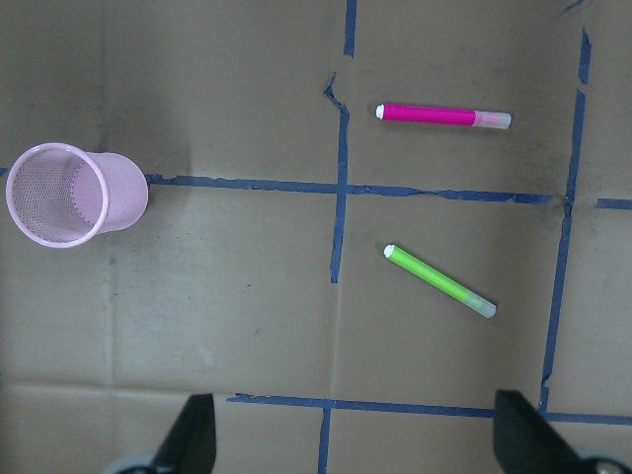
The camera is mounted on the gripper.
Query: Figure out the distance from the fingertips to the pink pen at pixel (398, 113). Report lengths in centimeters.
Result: 35.7 cm
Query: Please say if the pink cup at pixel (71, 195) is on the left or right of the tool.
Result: left
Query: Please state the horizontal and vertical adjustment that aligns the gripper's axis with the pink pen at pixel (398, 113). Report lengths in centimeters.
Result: right 6.8 cm, up 15.4 cm
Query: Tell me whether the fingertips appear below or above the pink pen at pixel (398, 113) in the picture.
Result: below
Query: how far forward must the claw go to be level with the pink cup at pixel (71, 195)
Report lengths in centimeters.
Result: 32.6 cm
